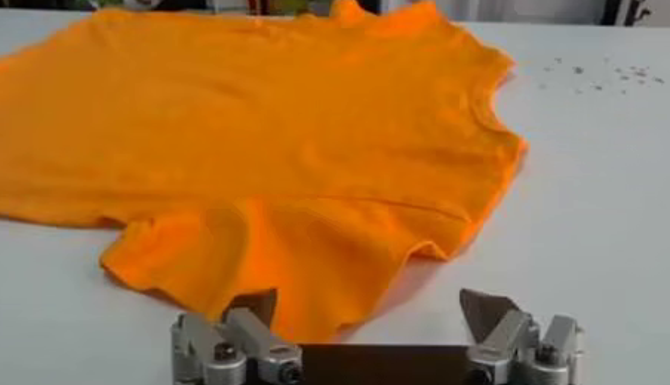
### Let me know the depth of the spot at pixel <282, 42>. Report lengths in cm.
56.2 centimetres

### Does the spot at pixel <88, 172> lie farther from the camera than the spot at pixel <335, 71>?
No

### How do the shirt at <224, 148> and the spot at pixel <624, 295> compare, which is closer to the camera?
The spot at pixel <624, 295>

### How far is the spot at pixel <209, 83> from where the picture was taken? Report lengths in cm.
47.2 centimetres

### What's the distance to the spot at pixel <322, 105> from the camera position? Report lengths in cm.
42.2 centimetres

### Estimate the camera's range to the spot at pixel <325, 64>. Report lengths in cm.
50.0 centimetres

